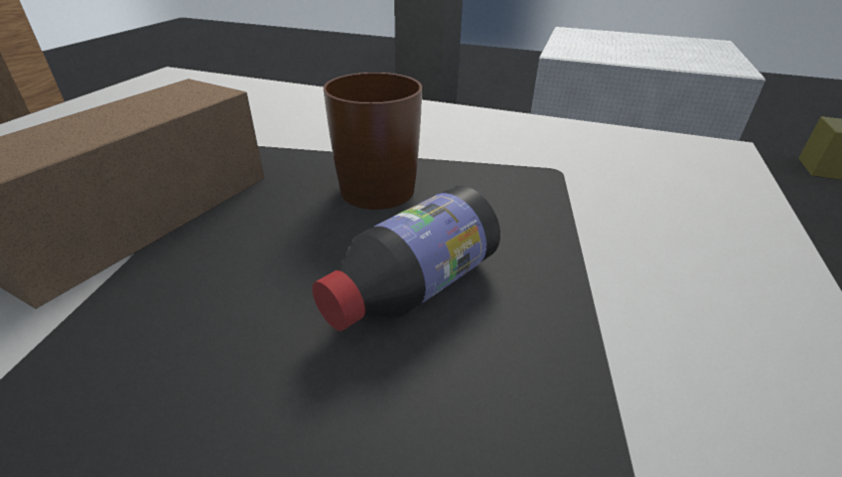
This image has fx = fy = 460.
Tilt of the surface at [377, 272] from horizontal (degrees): 47
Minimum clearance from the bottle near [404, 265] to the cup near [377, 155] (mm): 54
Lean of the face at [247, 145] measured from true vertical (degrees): 0
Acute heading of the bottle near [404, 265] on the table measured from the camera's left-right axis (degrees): 45
